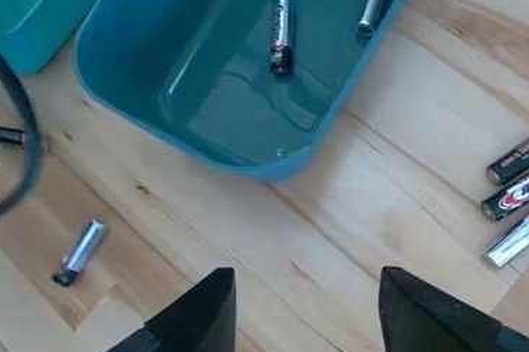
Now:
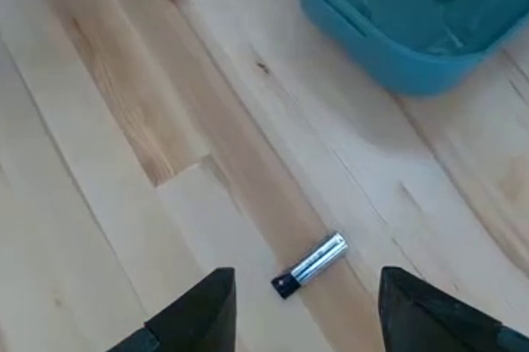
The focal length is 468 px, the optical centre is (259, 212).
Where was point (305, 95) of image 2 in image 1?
[186, 204]
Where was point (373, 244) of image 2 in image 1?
[283, 329]
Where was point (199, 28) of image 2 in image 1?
[77, 168]
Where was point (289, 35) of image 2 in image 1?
[158, 152]
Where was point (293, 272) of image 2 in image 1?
out of view
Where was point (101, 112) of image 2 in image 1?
[9, 272]
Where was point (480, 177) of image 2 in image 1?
[362, 236]
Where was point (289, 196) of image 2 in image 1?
hidden
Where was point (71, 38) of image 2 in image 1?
out of view
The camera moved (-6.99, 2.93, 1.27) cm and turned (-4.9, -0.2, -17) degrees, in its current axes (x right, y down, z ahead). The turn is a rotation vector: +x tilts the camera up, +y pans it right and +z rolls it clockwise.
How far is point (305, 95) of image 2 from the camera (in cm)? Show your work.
Same point in image 1: (186, 204)
Lens distortion: small
With the camera's turn undone = (186, 204) rotated by (4.9, 0.2, 17) degrees = (199, 143)
Disparity in x = 199 - 305 = -106 px
Pixels from centre = 199 - 259 = -60 px
Depth = (focal length * move right - pixels from centre * move ahead) / disparity = (468 * (-6.99) - (-60) * 1.27) / (-106) = (-3271.32 - (-76.2)) / (-106) = -3195.12 / (-106) = 30.1 cm
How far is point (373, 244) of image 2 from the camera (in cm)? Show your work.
Same point in image 1: (283, 329)
Lens distortion: small
With the camera's turn undone = (283, 329) rotated by (4.9, 0.2, 17) degrees = (255, 290)
Disparity in x = 255 - 373 = -118 px
Pixels from centre = 255 - 259 = -4 px
Depth = (focal length * move right - pixels from centre * move ahead) / disparity = (468 * (-6.99) - (-4) * 1.27) / (-118) = (-3271.32 - (-5.08)) / (-118) = -3266.24 / (-118) = 27.7 cm
